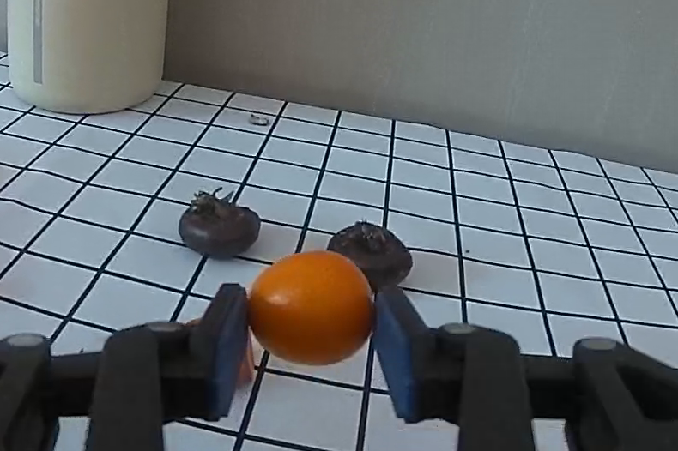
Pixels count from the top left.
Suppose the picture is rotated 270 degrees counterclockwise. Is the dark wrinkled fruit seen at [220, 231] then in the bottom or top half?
Top.
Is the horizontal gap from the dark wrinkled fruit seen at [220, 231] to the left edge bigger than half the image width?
No.
